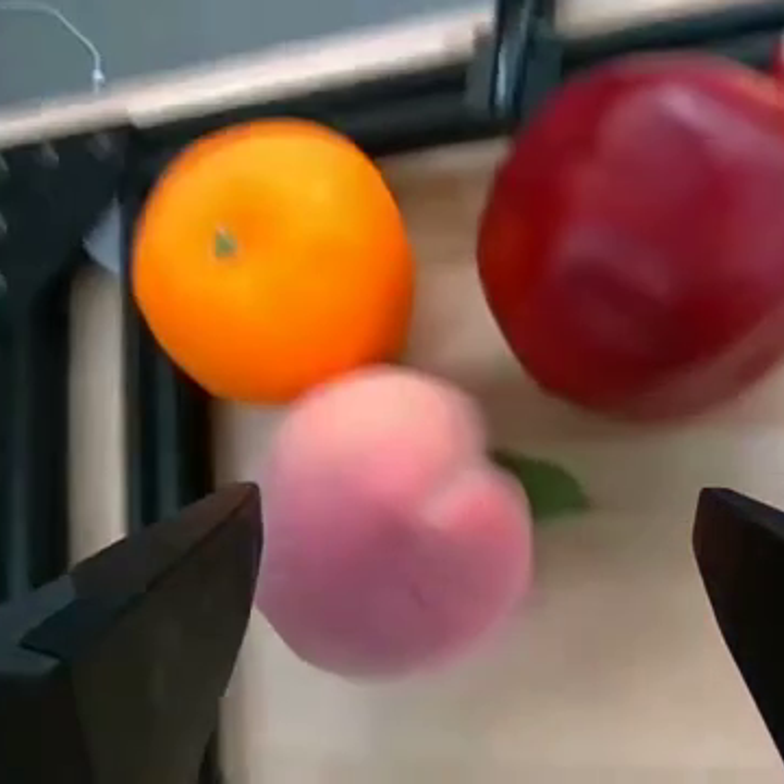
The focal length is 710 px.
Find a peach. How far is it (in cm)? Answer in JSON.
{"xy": [388, 519], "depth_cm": 14.3}
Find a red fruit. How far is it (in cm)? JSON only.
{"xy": [665, 231], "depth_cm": 13.8}
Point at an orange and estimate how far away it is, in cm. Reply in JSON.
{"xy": [273, 258], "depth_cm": 16.8}
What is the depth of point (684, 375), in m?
0.141
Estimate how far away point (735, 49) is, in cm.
18.3
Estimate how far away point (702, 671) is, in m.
0.186
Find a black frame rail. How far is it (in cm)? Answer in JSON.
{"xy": [33, 373], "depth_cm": 22.6}
